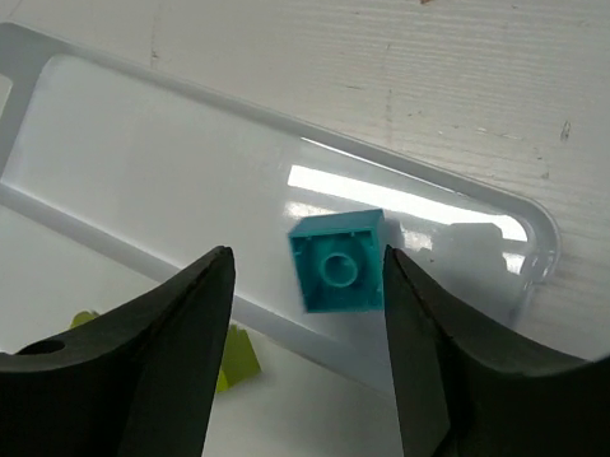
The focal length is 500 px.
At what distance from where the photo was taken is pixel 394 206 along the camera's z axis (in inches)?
8.08

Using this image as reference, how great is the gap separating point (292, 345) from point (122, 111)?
141 millimetres

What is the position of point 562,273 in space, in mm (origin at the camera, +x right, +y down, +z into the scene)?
(98, 17, 186)

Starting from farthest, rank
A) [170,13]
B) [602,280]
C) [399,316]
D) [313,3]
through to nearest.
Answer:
[170,13]
[313,3]
[602,280]
[399,316]

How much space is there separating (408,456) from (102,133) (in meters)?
0.21

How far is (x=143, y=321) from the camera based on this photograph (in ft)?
0.30

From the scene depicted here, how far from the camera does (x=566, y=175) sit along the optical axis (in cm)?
18.7

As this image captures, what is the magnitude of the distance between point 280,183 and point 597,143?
12.9 centimetres

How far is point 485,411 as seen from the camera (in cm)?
6.0

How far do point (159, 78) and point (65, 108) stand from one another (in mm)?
56

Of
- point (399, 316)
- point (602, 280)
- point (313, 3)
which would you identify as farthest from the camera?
point (313, 3)

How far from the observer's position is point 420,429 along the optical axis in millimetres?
101

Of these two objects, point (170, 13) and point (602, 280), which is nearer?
point (602, 280)

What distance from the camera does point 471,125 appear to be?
7.82 inches

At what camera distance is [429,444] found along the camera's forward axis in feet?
0.30

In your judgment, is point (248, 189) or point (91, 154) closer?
point (248, 189)

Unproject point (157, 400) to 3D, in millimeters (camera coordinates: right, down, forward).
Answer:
(-26, 30, 91)

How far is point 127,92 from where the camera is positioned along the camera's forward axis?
248 mm

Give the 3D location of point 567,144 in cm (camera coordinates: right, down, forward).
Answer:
(10.2, -3.3, 18.8)

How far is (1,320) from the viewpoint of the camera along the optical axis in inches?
10.38

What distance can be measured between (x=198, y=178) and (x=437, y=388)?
6.75 inches

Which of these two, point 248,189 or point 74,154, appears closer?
point 248,189

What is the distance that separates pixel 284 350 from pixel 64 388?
0.16 meters
